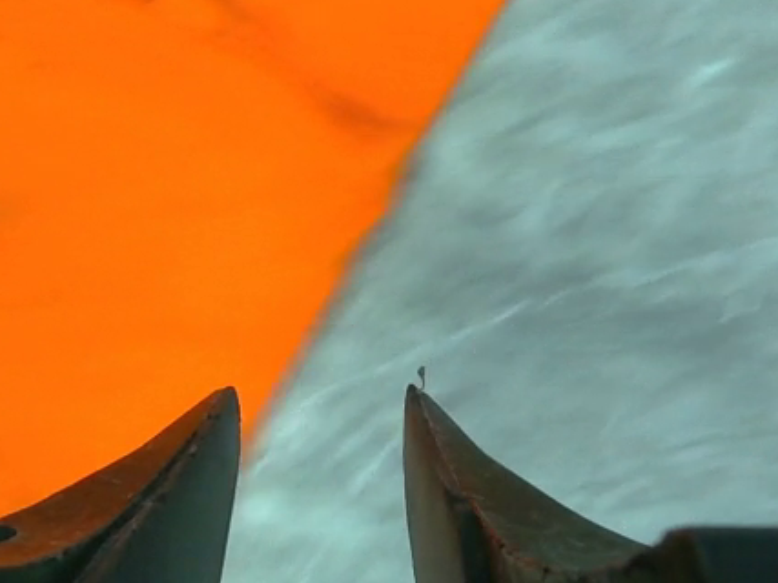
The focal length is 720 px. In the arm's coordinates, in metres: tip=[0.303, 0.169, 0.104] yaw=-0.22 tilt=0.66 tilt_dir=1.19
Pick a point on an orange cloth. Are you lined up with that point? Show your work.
Orange cloth: pixel (81, 137)
Where the gripper would land, going straight down: (298, 313)
Error right in the image ≈ -0.064 m
Error up in the image ≈ 0.057 m
Image right, in the arm's axes = (cos(yaw), sin(yaw)) = (cos(-0.22), sin(-0.22)) = (0.976, -0.218)
Image up, in the arm's axes = (-sin(yaw), cos(yaw)) = (0.218, 0.976)
Move = error right * image right + error up * image up = -0.064 * (0.976, -0.218) + 0.057 * (0.218, 0.976) = (-0.050, 0.070) m
Target = tip + move = (0.303, 0.169) + (-0.050, 0.070) = (0.253, 0.239) m
Length of the move = sqrt((-0.050)^2 + 0.070^2) = 0.086 m
Lined up (within 0.02 m)? 0.086 >= 0.02, so no
